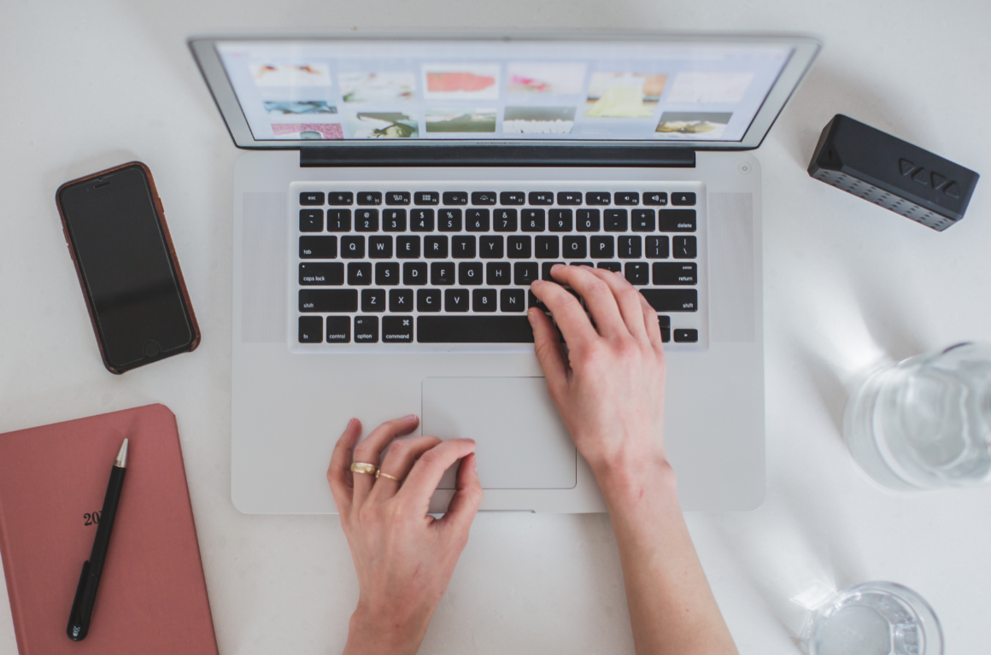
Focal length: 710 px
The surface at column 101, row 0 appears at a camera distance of 511 millimeters.
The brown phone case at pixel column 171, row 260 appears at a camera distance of 500 millimeters.
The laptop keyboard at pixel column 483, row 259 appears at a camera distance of 480 millimeters.
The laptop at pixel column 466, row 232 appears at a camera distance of 480 millimeters.
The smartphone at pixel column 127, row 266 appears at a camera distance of 496 millimeters.
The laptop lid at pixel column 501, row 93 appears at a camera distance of 436 millimeters.
